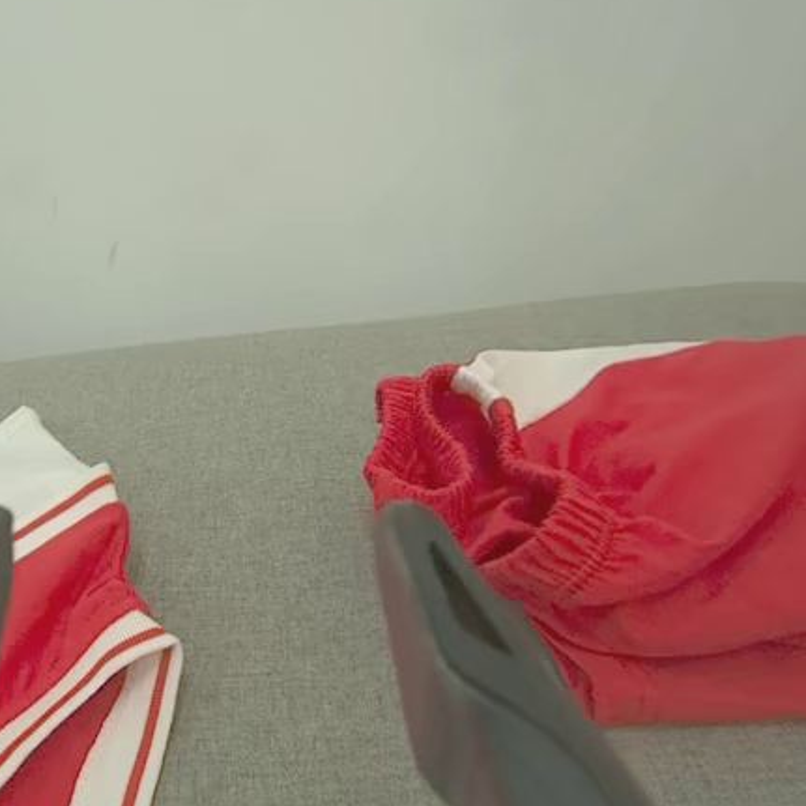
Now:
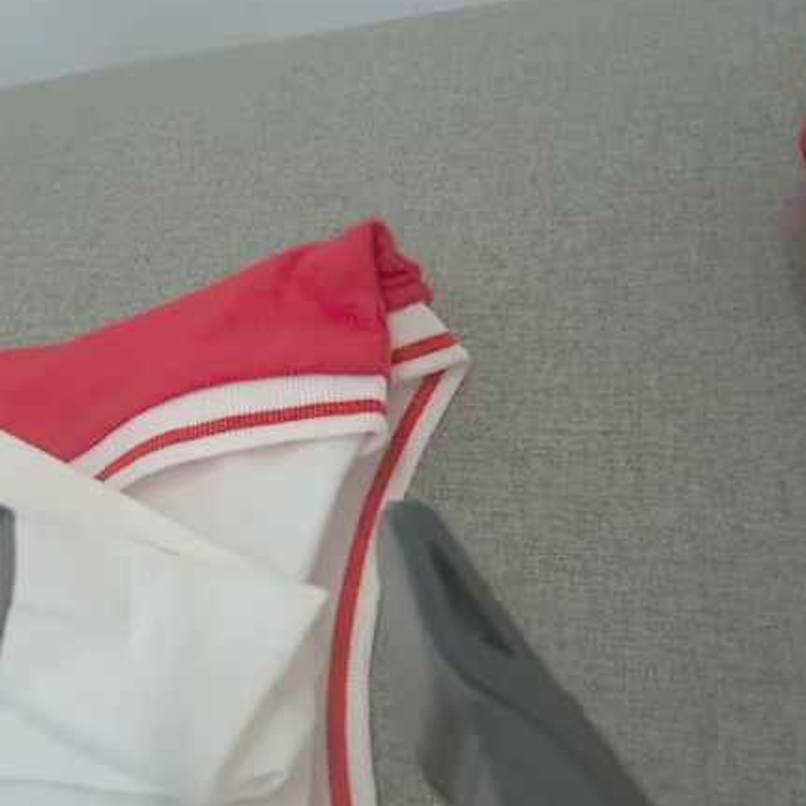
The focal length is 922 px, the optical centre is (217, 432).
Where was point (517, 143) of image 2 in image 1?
[193, 459]
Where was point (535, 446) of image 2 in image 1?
[221, 688]
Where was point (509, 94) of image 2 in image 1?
[185, 421]
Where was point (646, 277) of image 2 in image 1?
[286, 560]
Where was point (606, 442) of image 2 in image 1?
[268, 680]
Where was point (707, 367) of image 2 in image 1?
[329, 622]
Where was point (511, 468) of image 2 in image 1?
[206, 706]
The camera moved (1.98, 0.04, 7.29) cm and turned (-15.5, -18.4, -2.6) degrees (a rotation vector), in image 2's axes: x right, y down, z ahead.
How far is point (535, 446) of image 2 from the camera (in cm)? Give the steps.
Match in image 1: (221, 688)
Lens distortion: small
Corrected for the turn = (221, 688) rotated by (15.5, 18.4, 2.6) degrees = (517, 444)
Disparity in x = 517 - 535 = -18 px
Pixels from centre = 517 - 217 = 300 px
Depth = (focal length * move right - pixels from centre * move ahead) / disparity = (922 * 1.98 - 300 * 7.29) / (-18) = (1825.56 - 2187) / (-18) = -361.44 / (-18) = 20.1 cm
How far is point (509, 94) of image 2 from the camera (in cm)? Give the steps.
Match in image 1: (185, 421)
Lens distortion: small
Corrected for the turn = (185, 421) rotated by (15.5, 18.4, 2.6) degrees = (502, 162)
Disparity in y = 162 - 94 = 68 px
Pixels from centre = 162 - 432 = -270 px
Depth = (focal length * move down - pixels from centre * move ahead) / disparity = (922 * 0.04 - (-270) * 7.29) / 68 = (36.88 - (-1968.3)) / 68 = 2005.18 / 68 = 29.5 cm
